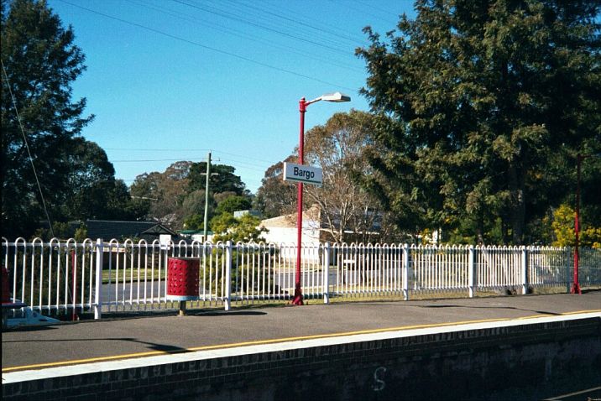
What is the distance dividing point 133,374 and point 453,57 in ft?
63.9

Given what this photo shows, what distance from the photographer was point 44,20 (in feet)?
31.7

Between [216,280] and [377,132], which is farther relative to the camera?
[377,132]

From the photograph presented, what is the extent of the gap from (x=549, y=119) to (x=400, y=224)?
21.9 ft

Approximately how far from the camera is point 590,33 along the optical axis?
22938 millimetres

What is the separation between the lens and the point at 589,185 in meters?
25.9

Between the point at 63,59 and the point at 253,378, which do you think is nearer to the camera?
the point at 253,378

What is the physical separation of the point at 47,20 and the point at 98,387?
630 centimetres

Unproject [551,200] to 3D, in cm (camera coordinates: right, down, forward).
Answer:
(968, -2, 2473)

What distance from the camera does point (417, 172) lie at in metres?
23.0

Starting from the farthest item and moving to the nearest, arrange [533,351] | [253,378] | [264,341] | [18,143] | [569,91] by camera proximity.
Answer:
[569,91] → [18,143] → [533,351] → [264,341] → [253,378]

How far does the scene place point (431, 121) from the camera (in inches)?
878

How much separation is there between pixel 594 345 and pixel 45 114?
489 inches

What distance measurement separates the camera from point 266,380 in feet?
24.9

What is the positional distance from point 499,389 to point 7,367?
24.9 feet

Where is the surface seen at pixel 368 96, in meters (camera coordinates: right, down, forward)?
(2.61, -3.96, 24.45)

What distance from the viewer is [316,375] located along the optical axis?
8070mm

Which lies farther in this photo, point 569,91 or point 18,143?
point 569,91

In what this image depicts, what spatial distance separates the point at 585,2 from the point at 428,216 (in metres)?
9.92

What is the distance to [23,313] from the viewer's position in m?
10.3

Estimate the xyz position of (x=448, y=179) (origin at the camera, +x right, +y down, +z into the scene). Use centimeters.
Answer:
(515, -74, 2227)

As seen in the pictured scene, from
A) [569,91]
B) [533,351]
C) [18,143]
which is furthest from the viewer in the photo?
[569,91]

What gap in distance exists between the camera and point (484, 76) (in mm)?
21219
